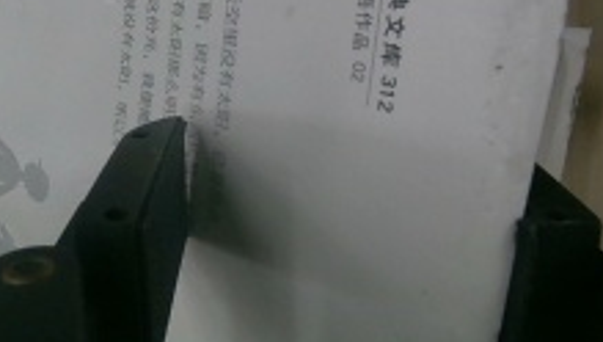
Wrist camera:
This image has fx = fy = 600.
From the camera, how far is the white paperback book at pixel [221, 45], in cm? The white paperback book at pixel [221, 45] sits 10.9 centimetres from the camera.
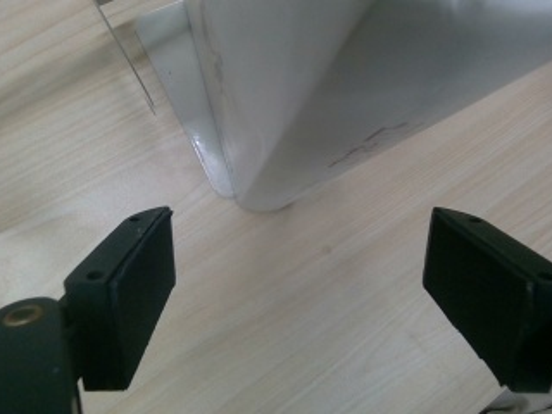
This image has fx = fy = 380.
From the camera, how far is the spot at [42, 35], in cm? The spot at [42, 35] sits 23.2 centimetres from the camera.
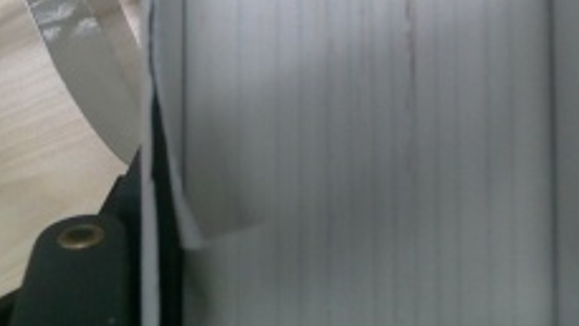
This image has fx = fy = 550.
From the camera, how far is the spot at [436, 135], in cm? The spot at [436, 135] sits 6.3 centimetres from the camera.
